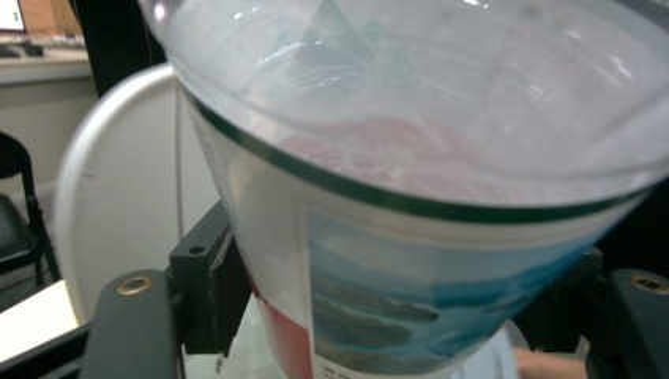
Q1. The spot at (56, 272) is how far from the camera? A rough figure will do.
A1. Around 987 mm.

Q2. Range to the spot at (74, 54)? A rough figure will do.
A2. 1461 mm or so.

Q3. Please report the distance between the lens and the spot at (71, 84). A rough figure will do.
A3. Approximately 1423 mm.

